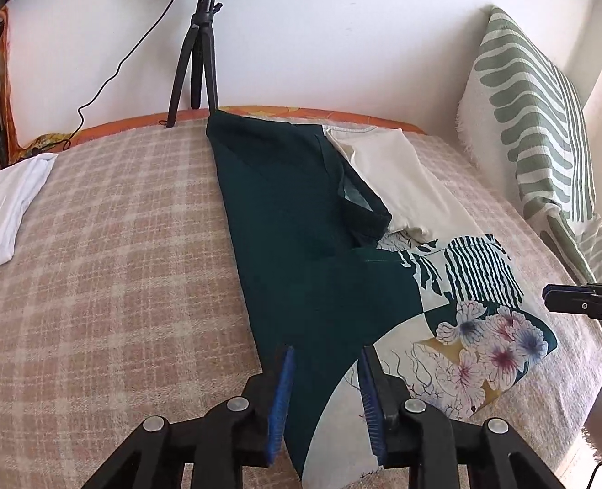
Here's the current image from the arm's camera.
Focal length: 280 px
> Where in the image can you see the plaid bed cover?
(104, 308)
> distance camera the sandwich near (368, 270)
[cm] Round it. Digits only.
Not found
> From the camera's point of view, is the spot at (219, 419) or the spot at (257, 85) farther away?
spot at (257, 85)
> Work out how far the green patterned pillow near (534, 112) is from the camera's viewpoint. [cm] Round it. Digits only.
37
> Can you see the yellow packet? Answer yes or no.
No
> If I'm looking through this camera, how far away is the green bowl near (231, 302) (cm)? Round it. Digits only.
No green bowl visible
> Does this frame include the tripod? Answer yes or no.
Yes
